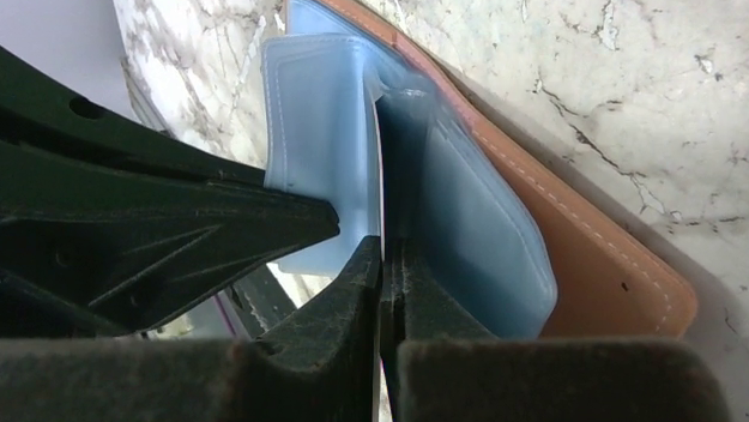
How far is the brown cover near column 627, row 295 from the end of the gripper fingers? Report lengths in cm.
6.7
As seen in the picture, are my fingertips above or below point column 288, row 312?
above
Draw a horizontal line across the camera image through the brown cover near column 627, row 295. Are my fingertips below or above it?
above
